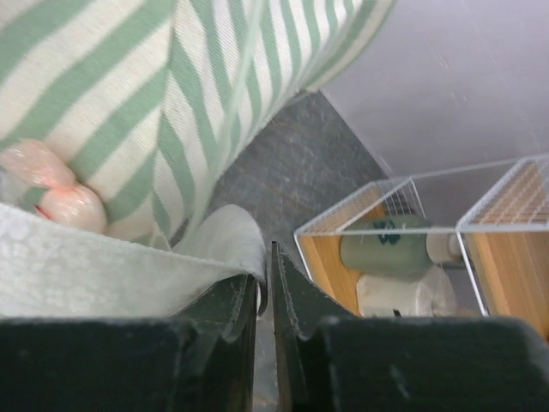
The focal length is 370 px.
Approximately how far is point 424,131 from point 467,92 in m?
0.094

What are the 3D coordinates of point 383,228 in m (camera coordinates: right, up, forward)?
(0.151, -0.032, 0.517)

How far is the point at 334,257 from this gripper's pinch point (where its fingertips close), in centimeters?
42.7

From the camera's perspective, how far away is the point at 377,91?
0.550 metres

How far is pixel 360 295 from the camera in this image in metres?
0.576

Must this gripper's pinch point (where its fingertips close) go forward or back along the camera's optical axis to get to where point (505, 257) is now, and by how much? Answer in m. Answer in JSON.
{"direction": "forward", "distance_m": 0.228}

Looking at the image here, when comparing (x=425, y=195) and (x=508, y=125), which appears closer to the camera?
(x=508, y=125)

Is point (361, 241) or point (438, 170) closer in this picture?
point (361, 241)

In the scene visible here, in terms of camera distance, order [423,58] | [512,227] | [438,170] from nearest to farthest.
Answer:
1. [512,227]
2. [423,58]
3. [438,170]

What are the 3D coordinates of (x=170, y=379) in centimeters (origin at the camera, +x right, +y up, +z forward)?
(-0.9, -1.5, 3.1)

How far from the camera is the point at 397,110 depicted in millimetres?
560

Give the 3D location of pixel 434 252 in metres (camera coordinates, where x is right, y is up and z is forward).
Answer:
(0.198, -0.058, 0.458)

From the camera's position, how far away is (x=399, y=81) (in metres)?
0.520

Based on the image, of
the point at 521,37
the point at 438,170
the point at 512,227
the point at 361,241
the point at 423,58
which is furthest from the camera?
the point at 438,170

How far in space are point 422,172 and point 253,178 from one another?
313 millimetres

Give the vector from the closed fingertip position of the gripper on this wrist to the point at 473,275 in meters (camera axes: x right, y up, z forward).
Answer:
(0.196, -0.049, 0.208)

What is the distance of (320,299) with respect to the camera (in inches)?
3.53

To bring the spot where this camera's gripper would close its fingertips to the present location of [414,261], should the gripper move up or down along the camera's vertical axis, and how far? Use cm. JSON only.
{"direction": "down", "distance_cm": 5.3}

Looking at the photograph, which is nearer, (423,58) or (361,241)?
(423,58)

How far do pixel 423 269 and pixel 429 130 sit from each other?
8.44 inches

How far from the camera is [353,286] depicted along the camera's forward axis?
58.3 cm

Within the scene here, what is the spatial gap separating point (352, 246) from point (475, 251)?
0.690ft

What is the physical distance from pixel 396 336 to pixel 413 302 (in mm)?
514

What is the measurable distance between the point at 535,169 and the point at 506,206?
4.67 inches

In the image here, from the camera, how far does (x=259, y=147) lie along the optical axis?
1.686ft

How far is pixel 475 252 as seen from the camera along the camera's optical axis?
1.148 feet

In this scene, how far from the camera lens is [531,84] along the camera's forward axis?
17.12 inches
